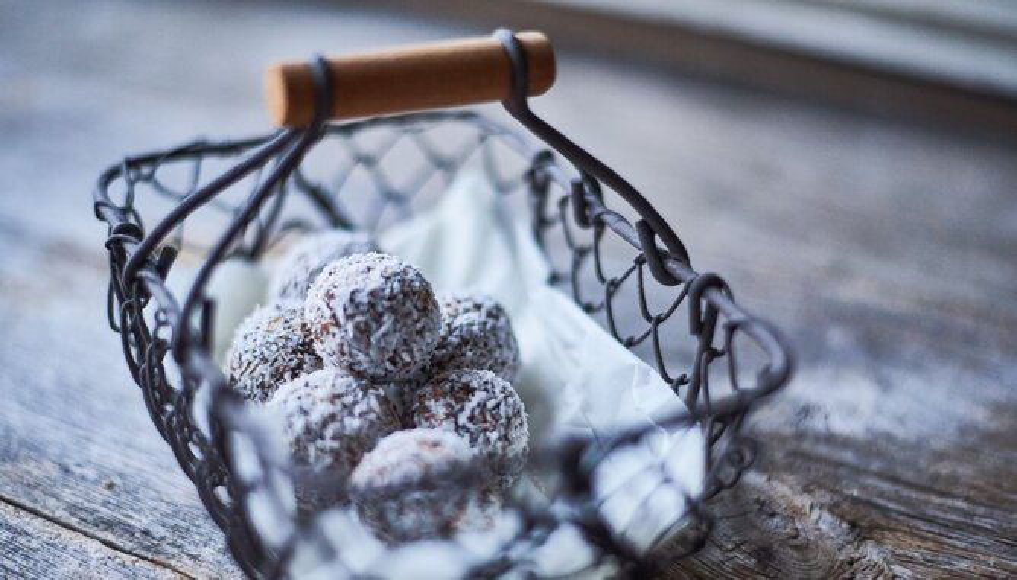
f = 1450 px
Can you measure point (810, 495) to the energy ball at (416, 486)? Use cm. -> 17.6 centimeters.
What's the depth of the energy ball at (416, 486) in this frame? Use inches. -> 12.5 inches.
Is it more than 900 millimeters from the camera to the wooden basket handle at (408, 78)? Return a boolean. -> False
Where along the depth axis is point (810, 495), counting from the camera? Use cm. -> 45.0 centimeters.
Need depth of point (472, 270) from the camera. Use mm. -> 504 millimeters.
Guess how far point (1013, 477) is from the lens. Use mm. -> 469 millimeters.
